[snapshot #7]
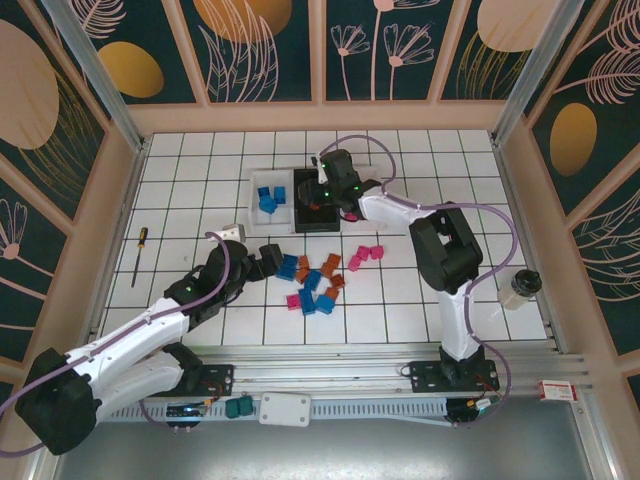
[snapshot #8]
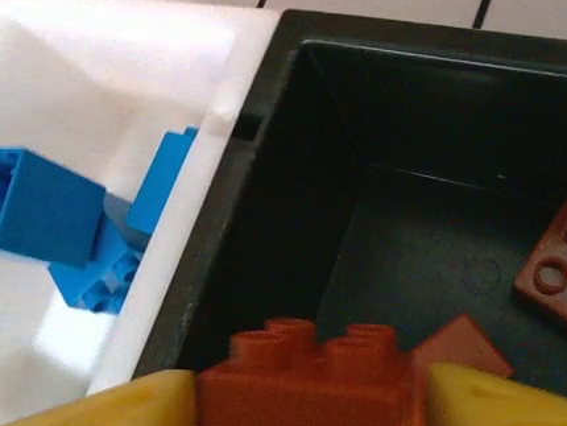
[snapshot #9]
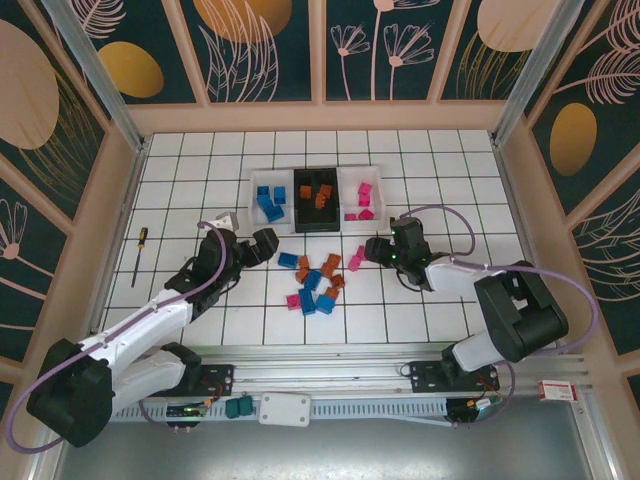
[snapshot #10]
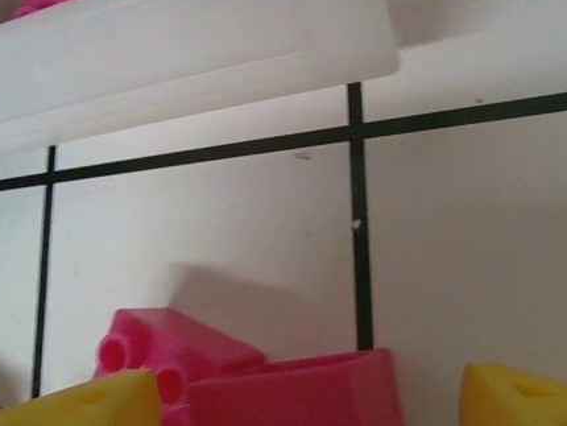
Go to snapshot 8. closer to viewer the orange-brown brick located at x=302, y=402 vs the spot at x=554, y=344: The orange-brown brick located at x=302, y=402
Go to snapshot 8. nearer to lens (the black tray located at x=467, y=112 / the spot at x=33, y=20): The black tray located at x=467, y=112
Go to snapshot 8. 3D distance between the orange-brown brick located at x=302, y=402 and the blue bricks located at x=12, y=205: 12.1 centimeters
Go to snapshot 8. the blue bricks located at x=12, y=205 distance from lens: 15.9 centimeters
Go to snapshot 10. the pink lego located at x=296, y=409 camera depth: 8.7 centimeters
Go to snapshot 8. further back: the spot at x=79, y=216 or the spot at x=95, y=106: The spot at x=95, y=106
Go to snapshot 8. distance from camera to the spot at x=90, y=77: 21.1 centimeters
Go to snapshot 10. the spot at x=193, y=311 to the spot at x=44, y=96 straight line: 6.2 centimeters
